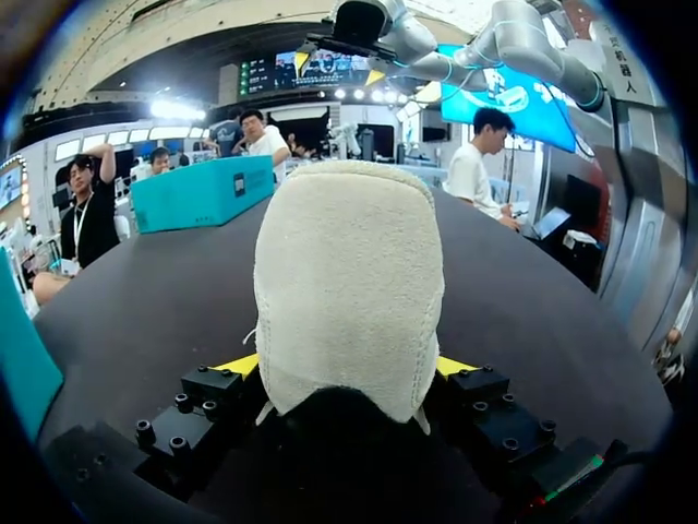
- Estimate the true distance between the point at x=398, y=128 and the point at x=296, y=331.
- ~5.855 m
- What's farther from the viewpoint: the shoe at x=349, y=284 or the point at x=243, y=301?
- the point at x=243, y=301
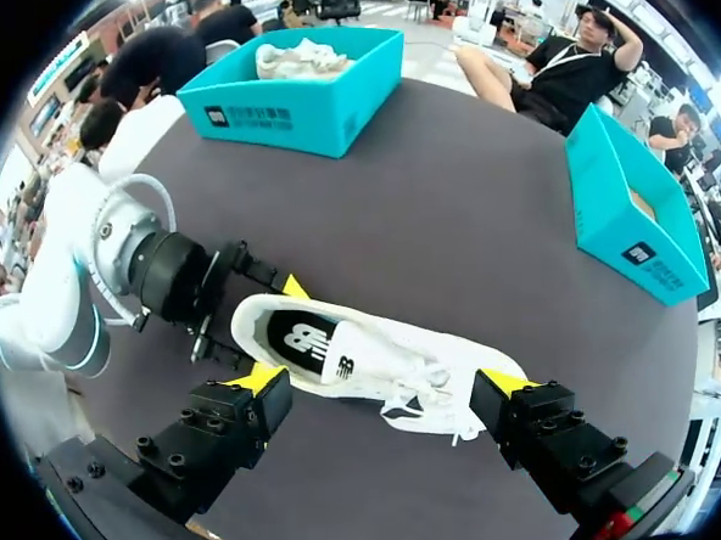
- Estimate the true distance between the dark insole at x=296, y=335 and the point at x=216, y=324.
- ~0.085 m
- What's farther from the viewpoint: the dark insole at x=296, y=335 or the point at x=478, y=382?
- the dark insole at x=296, y=335
